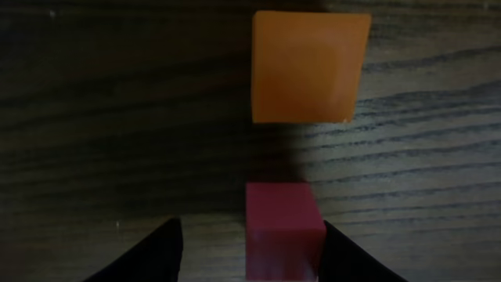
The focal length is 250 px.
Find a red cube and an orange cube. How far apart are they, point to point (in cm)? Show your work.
Red cube: at (286, 227), depth ≈ 8.0 cm
Orange cube: at (308, 49), depth ≈ 5.5 cm
Gap across the image ≈ 4.7 cm
Depth gap = 8.0 − 5.5 = 2.5 cm
Total distance = √(gap across the image² + depth gap²) = √(4.7² + 2.5²) = 5.3 cm
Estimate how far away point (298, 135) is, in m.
0.095
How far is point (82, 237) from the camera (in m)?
0.115
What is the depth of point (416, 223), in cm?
11.3
